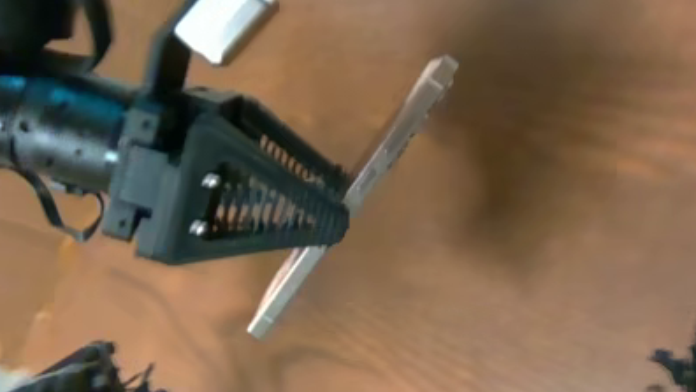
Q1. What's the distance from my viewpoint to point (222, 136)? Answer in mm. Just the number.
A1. 231

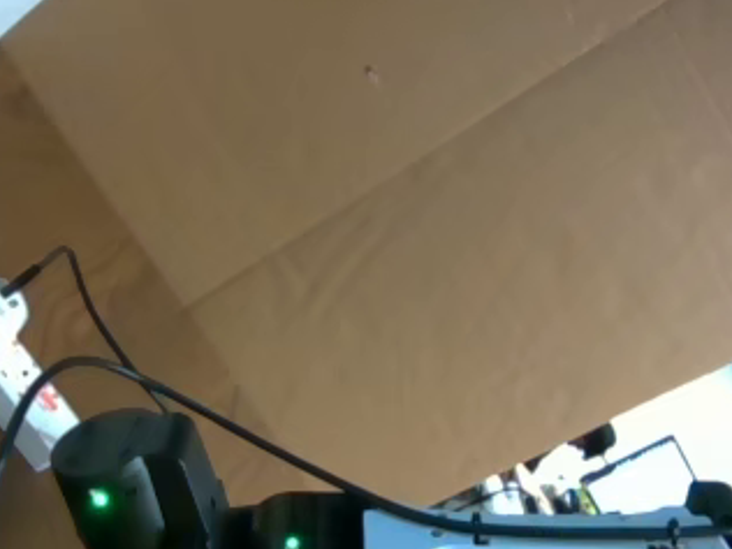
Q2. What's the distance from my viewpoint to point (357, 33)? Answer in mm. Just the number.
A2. 876

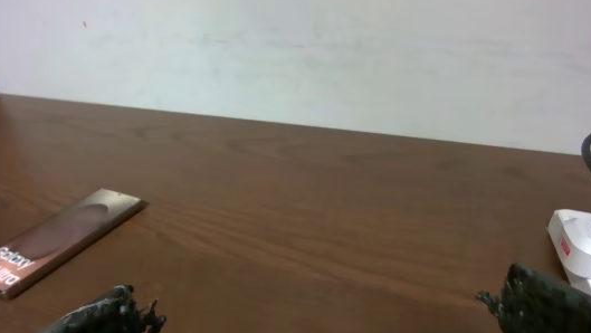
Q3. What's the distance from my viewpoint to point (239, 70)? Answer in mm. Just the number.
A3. 648

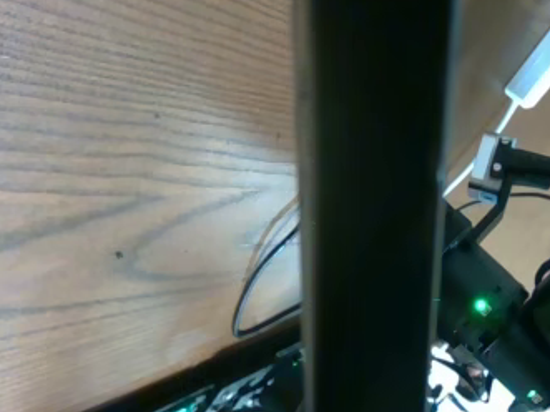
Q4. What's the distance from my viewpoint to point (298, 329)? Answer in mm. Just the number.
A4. 579

